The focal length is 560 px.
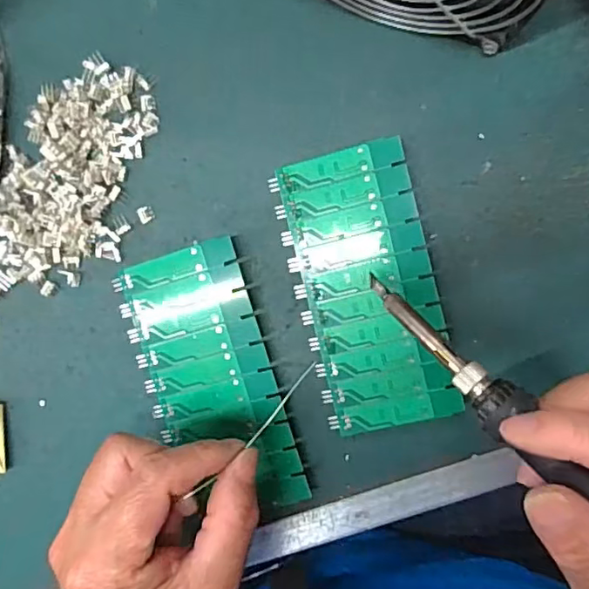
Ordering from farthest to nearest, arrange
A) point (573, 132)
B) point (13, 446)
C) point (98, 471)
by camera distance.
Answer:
point (13, 446) > point (573, 132) > point (98, 471)

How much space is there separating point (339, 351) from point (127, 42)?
0.193m

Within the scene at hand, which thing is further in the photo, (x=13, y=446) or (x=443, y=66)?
(x=13, y=446)

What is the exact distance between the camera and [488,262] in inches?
11.14

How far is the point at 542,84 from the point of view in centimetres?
27.6

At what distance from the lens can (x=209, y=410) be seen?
291 millimetres

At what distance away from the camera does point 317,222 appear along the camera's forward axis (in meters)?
0.281

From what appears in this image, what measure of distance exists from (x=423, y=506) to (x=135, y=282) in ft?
0.619

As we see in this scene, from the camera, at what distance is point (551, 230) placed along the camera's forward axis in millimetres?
281

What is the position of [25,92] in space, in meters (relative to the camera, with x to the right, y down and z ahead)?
(-0.138, -0.104, 0.288)

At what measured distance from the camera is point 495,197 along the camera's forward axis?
0.921ft

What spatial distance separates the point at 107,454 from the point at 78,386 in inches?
3.34

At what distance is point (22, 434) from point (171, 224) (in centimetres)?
14.1

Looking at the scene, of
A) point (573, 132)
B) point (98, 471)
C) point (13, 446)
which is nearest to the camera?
point (98, 471)

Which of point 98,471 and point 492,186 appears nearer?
point 98,471

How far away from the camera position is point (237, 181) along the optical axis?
0.289 metres

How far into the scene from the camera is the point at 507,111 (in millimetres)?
278

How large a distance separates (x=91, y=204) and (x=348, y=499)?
0.204 metres

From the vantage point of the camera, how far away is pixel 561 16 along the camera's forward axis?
10.76 inches

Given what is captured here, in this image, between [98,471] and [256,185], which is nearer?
[98,471]

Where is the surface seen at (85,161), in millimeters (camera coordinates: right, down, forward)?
(-106, -68, 286)

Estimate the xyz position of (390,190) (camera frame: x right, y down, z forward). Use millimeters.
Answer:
(47, -51, 273)

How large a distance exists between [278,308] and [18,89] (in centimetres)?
17.6
